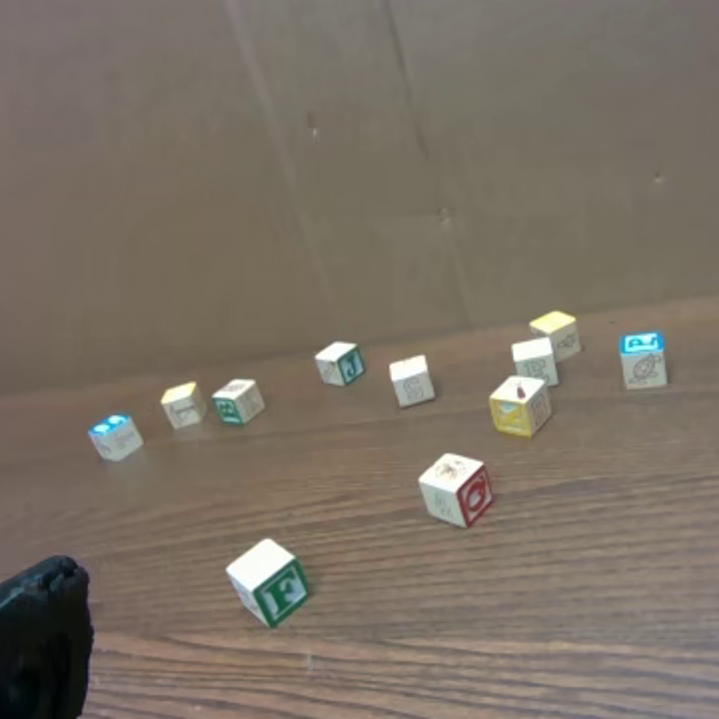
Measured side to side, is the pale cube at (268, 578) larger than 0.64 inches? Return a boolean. true
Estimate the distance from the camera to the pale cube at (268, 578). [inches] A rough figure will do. 14
